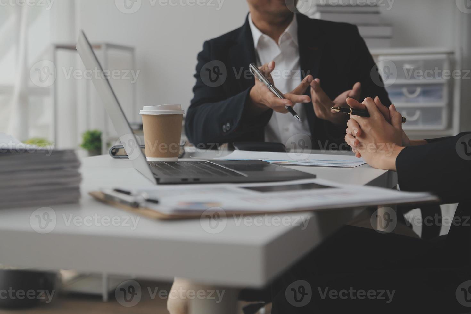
### How long do you think the pen held in hand at [355, 112] is?
A: 22.6 cm
B: 11.9 cm
B

### Tell me the actual length of the wooden clipboard at [192, 216].
A: 33.3 cm
B: 59.0 cm
A

### Can you tell me whether the clipboard clip at [128, 197] or the pen held in hand at [355, 112] is closer to the camera?
A: the clipboard clip
B: the pen held in hand
A

### Along whichever side is longest, how long is the white paper document at [272, 197]?
A: 20.3 cm
B: 13.5 cm
C: 45.8 cm
D: 30.5 cm
D

